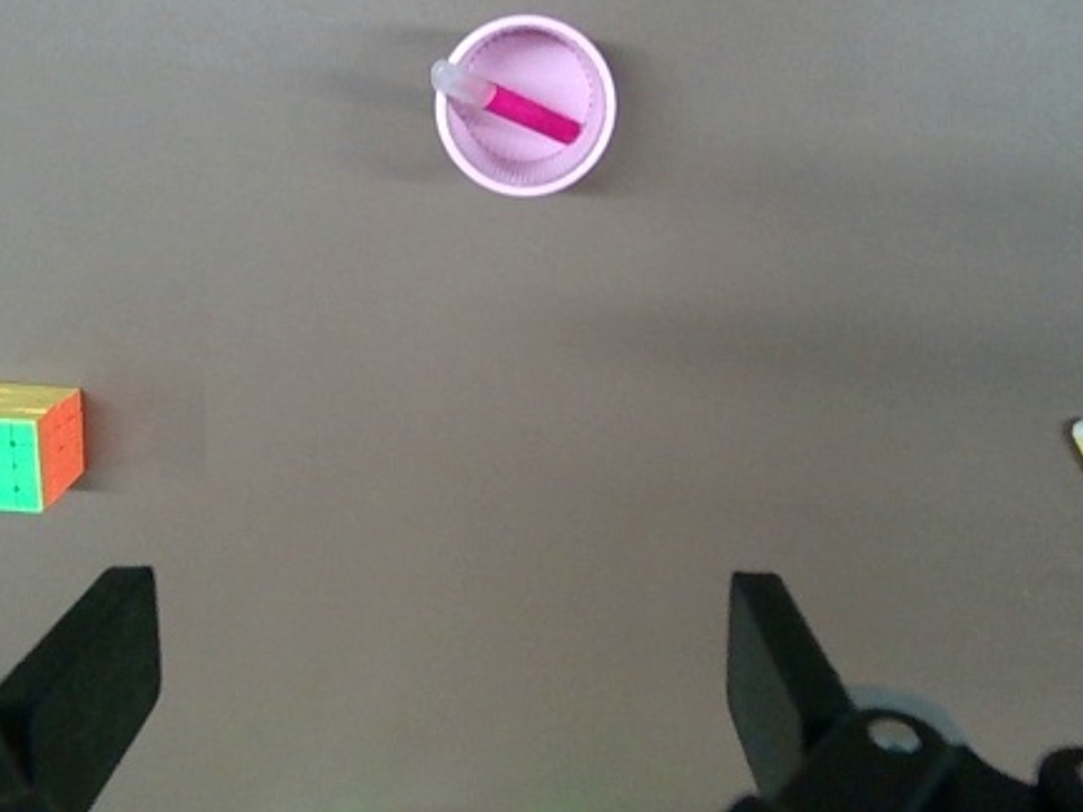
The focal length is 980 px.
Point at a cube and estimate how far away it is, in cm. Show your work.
Location: (13, 439)
Endpoints: (12, 384), (12, 510)
Span in the image = 510 - 384 = 126 px
Real span ~ 7.8 cm
Depth = focal length * real span / span in the image = 980 * 7.8 / 126 = 60.7 cm
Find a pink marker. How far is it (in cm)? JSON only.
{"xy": [460, 83], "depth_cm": 47.2}
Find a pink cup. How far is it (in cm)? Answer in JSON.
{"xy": [532, 53], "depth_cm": 56.5}
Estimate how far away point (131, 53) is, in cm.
57.8
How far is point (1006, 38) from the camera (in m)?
0.564
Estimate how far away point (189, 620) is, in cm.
66.0
